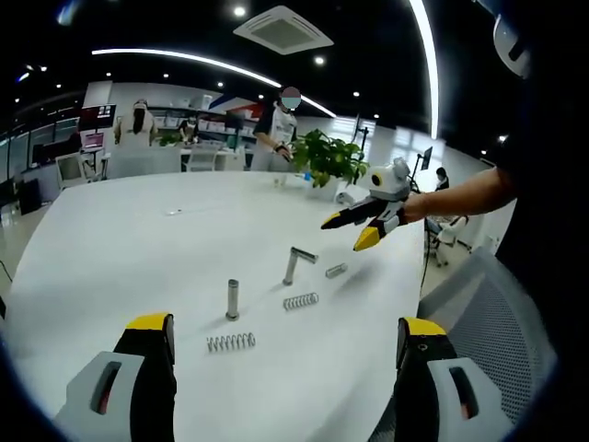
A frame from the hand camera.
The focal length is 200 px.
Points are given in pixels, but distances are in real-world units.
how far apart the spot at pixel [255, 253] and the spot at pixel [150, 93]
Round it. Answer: 4.9 meters or so.
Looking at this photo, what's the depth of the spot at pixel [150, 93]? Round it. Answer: Looks like 2.7 meters.
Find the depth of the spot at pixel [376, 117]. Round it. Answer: 4.1 meters, roughly.
